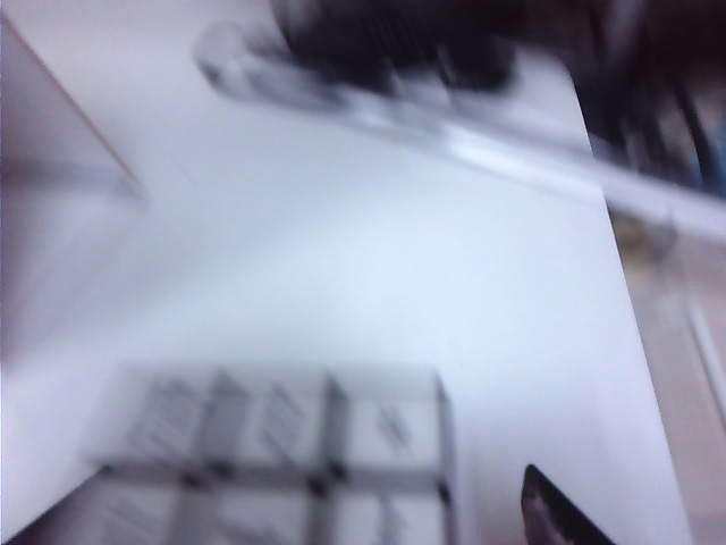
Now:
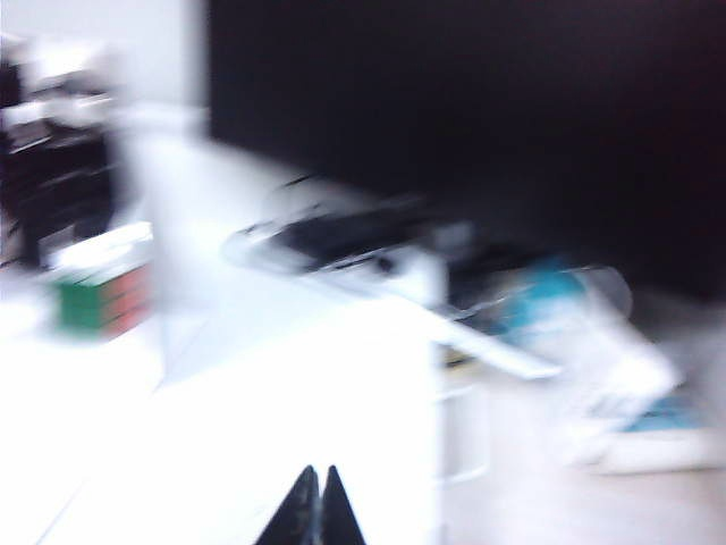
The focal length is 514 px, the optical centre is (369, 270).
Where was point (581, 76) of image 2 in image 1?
out of view
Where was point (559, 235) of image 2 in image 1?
out of view
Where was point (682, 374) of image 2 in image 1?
out of view
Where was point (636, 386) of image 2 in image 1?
out of view
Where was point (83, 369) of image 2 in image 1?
out of view
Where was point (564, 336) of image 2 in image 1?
out of view
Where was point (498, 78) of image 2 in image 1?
out of view
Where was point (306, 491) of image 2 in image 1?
on the gripper
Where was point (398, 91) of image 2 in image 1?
out of view
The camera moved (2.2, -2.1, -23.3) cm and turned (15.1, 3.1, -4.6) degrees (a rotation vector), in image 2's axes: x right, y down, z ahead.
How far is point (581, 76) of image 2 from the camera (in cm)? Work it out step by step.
Same point in image 1: out of view, so can't triangulate
Depth by eye ~ 37.4 cm
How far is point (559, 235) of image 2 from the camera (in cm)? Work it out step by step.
Same point in image 1: out of view, so can't triangulate
Depth by eye ~ 42.5 cm
